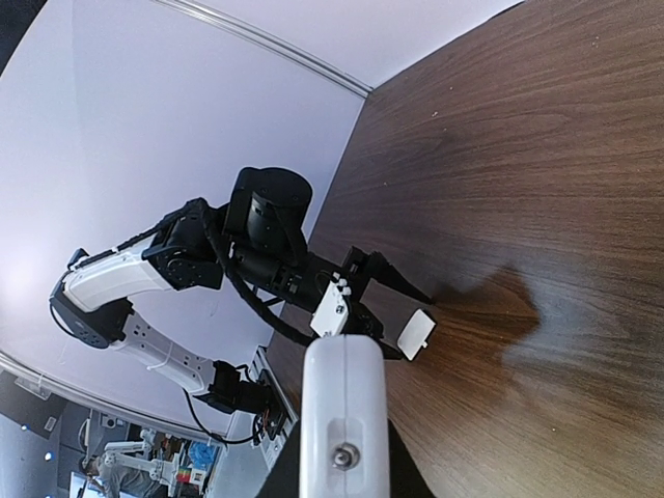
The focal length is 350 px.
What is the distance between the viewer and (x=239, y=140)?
0.792 m

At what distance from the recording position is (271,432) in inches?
22.61

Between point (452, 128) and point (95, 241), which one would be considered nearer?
point (452, 128)

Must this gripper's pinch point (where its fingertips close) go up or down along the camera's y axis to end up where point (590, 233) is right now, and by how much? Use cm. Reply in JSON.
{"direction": "up", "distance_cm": 6.4}

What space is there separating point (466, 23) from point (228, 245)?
534mm

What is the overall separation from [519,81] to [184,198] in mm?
705

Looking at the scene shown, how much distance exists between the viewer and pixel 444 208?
0.405 meters

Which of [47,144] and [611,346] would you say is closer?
[611,346]

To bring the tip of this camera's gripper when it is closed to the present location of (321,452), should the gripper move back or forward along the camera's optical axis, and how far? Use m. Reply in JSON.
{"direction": "back", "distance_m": 0.036}

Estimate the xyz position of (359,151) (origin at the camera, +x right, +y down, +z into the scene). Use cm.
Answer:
(4.9, -20.4, 73.7)

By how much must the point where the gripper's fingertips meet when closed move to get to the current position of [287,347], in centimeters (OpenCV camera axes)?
(-9.9, 14.6, 59.1)

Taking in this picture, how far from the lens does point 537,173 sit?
289 millimetres

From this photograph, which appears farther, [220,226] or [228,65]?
[228,65]

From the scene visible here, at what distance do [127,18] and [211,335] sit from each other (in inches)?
32.96

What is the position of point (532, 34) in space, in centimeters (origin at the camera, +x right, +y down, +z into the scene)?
(25.0, -27.1, 34.5)

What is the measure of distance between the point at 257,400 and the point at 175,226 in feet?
1.409

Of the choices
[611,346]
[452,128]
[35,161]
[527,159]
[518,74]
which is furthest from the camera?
[35,161]

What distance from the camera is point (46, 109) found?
0.603 meters

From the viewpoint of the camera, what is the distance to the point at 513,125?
13.38 inches

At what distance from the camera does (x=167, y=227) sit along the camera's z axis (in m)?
0.336

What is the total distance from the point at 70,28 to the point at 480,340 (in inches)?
42.23

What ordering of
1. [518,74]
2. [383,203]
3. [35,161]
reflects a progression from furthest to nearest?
1. [35,161]
2. [383,203]
3. [518,74]

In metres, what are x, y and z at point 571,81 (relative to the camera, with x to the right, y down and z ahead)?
(0.237, -0.167, 0.274)

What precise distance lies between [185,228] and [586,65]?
0.434 m

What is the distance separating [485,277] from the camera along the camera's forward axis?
1.015ft

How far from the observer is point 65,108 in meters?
0.624

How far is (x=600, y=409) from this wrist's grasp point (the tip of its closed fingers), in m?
0.191
